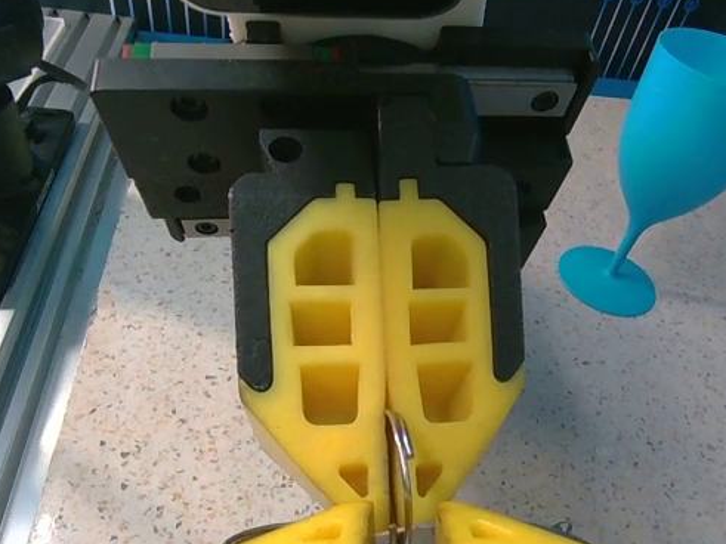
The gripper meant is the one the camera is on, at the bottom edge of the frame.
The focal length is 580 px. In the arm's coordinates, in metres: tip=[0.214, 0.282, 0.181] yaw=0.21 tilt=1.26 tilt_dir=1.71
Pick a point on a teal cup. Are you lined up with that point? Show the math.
Teal cup: at (706, 120)
Spot straight below the gripper: (402, 538)
Offset right in the picture ≈ 0.165 m
Offset up in the picture ≈ 0.242 m
Picture right, in the arm's axes = (cos(yaw), sin(yaw)) = (cos(0.21), sin(0.21)) = (0.978, 0.208)
Picture up, in the arm's axes = (-sin(yaw), cos(yaw)) = (-0.208, 0.978)
Move = offset right * picture right + offset up * picture up = 0.165 * (0.978, 0.208) + 0.242 * (-0.208, 0.978) = (0.111, 0.271) m
New position = tip + move = (0.214, 0.282) + (0.111, 0.271) = (0.325, 0.553) m
Length of the move = sqrt(0.111^2 + 0.271^2) = 0.293 m
Lined up (within 0.02 m)? 0.293 >= 0.02, so no
